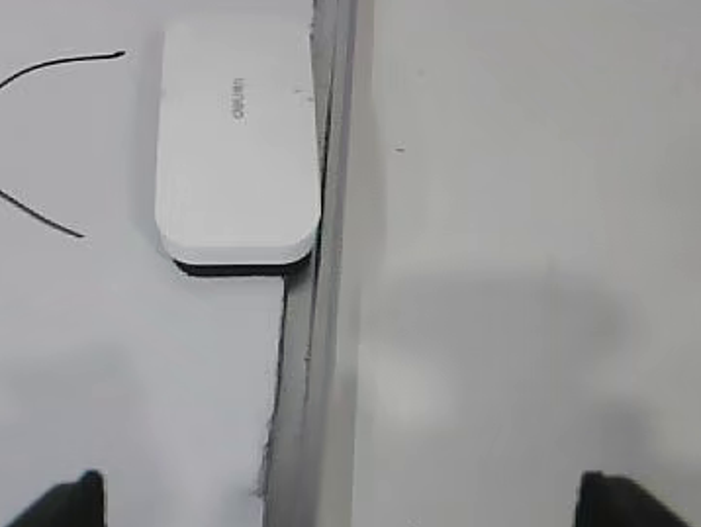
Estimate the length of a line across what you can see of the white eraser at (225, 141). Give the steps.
True size ≈ 6.0 cm
Opposite edges: (159, 141), (316, 141)
Apparent size = 316 − 159 = 157 px
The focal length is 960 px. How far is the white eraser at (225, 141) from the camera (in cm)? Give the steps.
Distance = focal length × true size / apparent size = 960 × 6.0 / 157 = 36.7 cm
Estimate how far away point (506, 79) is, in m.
0.45
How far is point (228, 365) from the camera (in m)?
0.34
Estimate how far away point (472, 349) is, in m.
0.37
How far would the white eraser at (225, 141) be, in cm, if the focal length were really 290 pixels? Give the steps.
Distance = focal length × true size / apparent size = 290 × 6.0 / 157 = 11.1 cm
